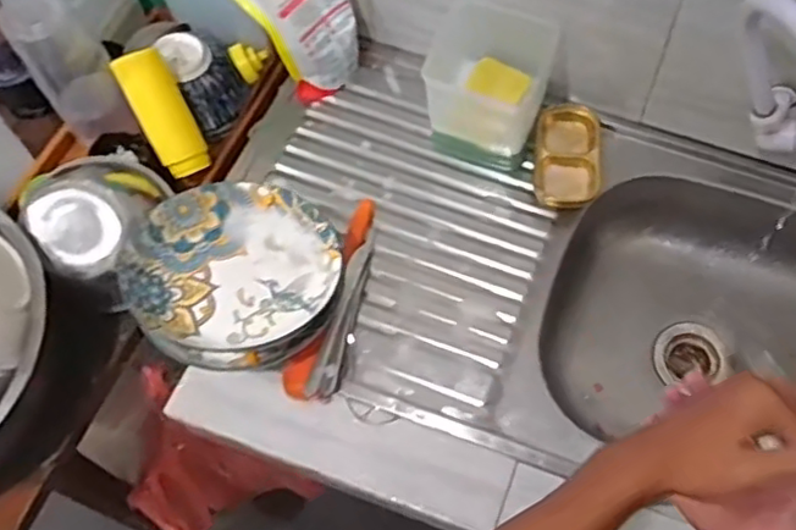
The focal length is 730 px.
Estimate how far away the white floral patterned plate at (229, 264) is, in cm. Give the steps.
Edges: (115, 273), (342, 273)
Physical span ≈ 25.2 cm
Apparent span = 342 - 115 = 227 px
Depth = focal length · physical span / apparent span = 730 · 25.2 / 227 = 81.0 cm
